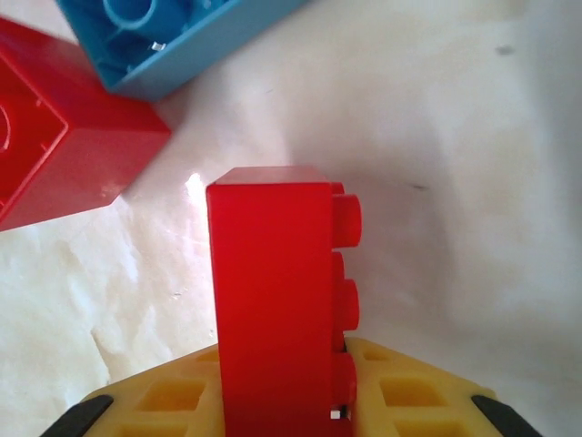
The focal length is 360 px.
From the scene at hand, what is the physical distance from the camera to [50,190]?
0.077m

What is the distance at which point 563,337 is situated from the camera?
0.099 metres

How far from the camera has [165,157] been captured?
0.355 ft

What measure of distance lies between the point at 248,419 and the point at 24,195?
0.204 ft

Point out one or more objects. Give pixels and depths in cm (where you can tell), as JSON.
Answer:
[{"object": "blue lego", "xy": [173, 35]}, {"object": "red lego", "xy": [273, 292], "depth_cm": 5.7}]

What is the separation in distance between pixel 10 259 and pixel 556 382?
18.1 cm

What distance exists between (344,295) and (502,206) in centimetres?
5.6

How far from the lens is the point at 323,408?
6.4 centimetres

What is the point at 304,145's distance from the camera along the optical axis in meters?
0.100

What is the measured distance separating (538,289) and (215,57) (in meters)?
0.108

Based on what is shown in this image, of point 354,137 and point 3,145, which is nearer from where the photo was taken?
point 3,145

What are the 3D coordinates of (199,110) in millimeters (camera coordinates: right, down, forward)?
(-27, -32, 103)

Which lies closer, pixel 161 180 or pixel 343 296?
pixel 343 296

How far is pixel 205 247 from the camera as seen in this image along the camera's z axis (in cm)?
11.2

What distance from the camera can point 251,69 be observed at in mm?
99

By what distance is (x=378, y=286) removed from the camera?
10.5 centimetres

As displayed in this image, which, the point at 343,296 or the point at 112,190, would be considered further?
the point at 112,190

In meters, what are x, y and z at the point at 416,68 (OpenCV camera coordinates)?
(0.032, -0.039, 0.091)
